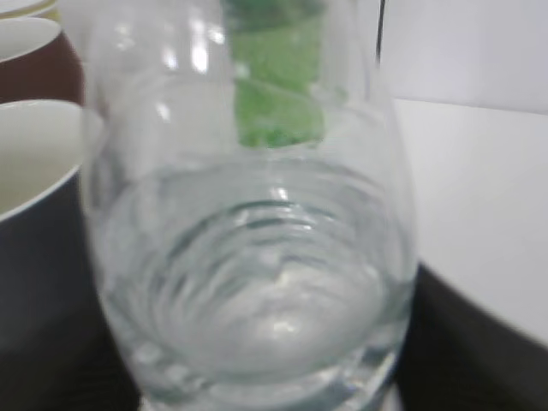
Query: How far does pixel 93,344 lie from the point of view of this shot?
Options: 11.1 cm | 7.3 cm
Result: 7.3 cm
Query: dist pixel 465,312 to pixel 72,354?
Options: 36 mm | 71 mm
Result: 71 mm
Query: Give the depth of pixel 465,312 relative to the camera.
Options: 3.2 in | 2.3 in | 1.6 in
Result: 3.2 in
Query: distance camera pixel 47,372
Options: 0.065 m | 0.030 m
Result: 0.065 m
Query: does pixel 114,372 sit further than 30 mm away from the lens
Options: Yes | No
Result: Yes
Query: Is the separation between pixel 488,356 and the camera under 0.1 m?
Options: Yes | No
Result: Yes
